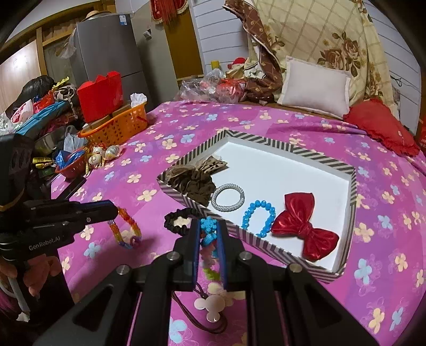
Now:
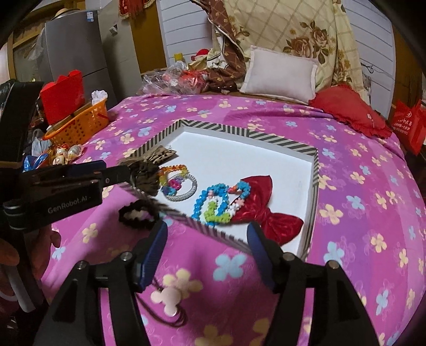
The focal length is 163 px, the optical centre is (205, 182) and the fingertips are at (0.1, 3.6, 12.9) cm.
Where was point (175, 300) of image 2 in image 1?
[219, 307]
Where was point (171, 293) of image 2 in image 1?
[215, 301]
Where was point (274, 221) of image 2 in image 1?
[315, 236]
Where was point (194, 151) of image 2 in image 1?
[240, 163]
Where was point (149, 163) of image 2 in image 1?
[201, 172]
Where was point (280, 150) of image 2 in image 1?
[321, 167]
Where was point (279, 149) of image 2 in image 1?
[320, 166]
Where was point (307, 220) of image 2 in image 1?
[344, 238]
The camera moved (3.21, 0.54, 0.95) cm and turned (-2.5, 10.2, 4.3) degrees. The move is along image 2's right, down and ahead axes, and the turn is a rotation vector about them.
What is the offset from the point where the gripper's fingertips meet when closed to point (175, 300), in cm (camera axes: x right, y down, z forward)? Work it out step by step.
Match in image 1: (219, 307)
Lens distortion: too large to triangulate
Estimated depth ≈ 14.0 cm
Right of the camera ≈ -3.2 cm
Down from the camera ≈ 12.7 cm
From the fingertips = (right, down, depth) - fingertips = (-3.2, 12.7, 14.0) - (0.1, 3.6, 12.9) = (-3.3, 9.1, 1.1) cm
Between the fingers? no
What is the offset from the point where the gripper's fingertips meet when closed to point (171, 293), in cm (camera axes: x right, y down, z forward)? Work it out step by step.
Match in image 1: (215, 301)
Lens distortion: too large to triangulate
Estimated depth ≈ 14.6 cm
Right of the camera ≈ -3.7 cm
Down from the camera ≈ 12.3 cm
From the fingertips = (right, down, depth) - fingertips = (-3.7, 12.3, 14.6) - (0.1, 3.6, 12.9) = (-3.8, 8.7, 1.7) cm
Between the fingers? no
